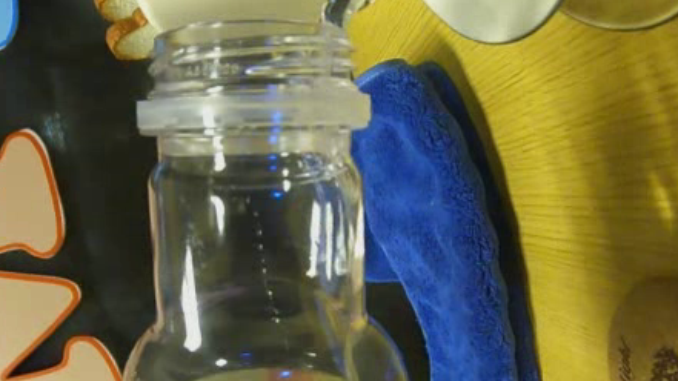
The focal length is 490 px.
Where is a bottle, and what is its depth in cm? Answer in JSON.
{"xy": [266, 372], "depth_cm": 8.6}
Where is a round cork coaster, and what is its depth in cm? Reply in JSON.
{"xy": [677, 352], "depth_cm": 14.1}
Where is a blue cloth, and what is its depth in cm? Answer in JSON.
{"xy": [443, 249], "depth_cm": 32.2}
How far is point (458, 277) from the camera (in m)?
0.312
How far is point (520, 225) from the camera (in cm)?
27.5
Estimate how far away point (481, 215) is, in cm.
27.8
